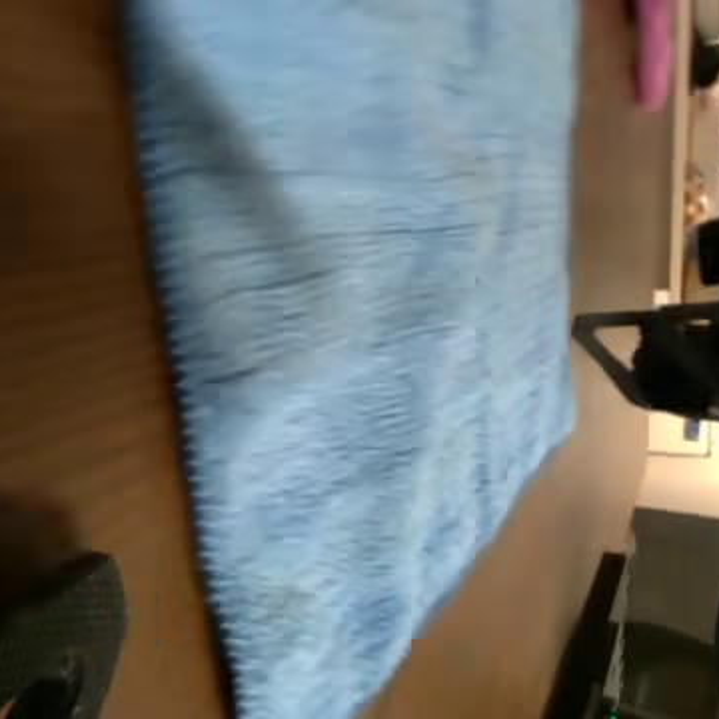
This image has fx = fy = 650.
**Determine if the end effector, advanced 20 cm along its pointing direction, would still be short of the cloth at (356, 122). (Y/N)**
N

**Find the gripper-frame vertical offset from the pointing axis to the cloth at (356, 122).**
up 5.4 cm

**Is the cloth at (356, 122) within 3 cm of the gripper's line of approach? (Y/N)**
N

